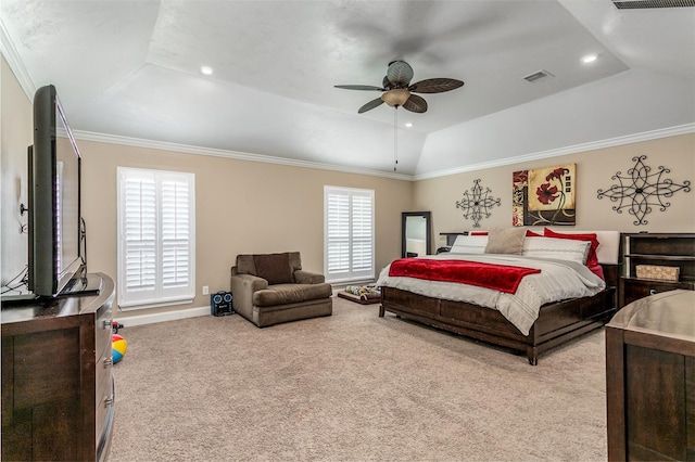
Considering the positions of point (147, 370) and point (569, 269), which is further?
point (569, 269)

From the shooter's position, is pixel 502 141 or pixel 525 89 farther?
pixel 502 141

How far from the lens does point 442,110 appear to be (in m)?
4.63

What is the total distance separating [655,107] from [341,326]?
4.51 m

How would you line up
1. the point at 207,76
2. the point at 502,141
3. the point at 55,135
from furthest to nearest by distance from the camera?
the point at 502,141 → the point at 207,76 → the point at 55,135

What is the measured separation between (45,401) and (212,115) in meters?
3.75

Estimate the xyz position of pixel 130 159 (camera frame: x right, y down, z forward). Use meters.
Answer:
(-2.79, -0.92, 4.26)

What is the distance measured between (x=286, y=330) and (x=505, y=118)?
4237 millimetres

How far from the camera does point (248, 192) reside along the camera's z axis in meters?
5.18

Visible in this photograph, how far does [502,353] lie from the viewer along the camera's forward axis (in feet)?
10.7

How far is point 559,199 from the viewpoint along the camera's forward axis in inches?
196

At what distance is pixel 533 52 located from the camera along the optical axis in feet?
10.2

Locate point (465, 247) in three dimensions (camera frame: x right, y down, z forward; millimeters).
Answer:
(1915, 274, 5383)

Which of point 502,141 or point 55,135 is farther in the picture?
point 502,141

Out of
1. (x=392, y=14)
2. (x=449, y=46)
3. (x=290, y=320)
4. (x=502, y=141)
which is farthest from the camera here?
(x=502, y=141)

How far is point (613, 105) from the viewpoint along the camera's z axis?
13.1ft

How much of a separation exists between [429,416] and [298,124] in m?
3.96

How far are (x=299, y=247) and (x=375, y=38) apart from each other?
11.9 feet

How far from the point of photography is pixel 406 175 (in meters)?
7.12

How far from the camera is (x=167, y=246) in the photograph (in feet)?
14.6

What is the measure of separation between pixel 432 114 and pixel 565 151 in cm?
207

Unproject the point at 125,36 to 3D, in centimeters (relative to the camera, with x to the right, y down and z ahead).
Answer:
(-174, -153, 259)

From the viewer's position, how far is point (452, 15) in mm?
2549
